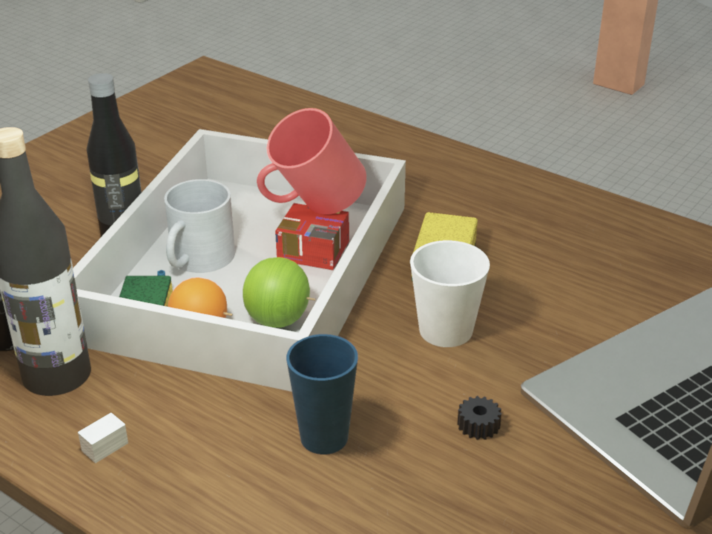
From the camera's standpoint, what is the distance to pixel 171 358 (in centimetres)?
122.9

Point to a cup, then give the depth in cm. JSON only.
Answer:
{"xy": [448, 302], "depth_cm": 121.3}

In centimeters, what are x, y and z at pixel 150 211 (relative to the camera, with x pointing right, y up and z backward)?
(-26.4, 7.2, -140.5)

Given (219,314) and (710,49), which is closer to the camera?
(219,314)

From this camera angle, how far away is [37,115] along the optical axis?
3330mm

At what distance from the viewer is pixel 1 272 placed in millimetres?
1110

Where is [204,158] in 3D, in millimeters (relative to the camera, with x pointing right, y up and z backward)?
(-214, 153, -1544)

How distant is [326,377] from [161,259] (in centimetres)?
37.0

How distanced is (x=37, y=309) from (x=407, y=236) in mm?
518

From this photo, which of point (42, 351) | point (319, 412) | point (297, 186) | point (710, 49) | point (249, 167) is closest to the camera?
point (319, 412)

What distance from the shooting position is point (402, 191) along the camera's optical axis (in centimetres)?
147.7

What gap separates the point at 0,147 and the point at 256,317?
35.2 cm

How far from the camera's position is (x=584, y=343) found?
1.266 m

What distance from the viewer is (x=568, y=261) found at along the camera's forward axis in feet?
4.600

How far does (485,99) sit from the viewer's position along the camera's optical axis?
3408 mm

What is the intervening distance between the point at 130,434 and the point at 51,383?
0.113 metres

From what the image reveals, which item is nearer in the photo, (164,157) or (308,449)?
(308,449)

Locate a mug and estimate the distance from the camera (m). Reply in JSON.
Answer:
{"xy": [199, 231], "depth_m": 1.342}

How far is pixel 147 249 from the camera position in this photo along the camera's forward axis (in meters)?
1.418
